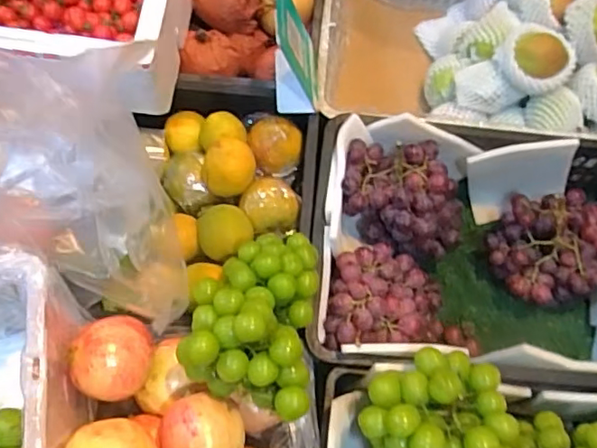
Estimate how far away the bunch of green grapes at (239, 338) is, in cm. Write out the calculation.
Endpoints: (281, 235), (281, 421)
True size ~ 19.4 cm
Size in the image = 421 - 235 = 186 px
Focal length ~ 560 px
Distance = focal length * true size / size in the image = 560 * 19.4 / 186 = 58.4 cm
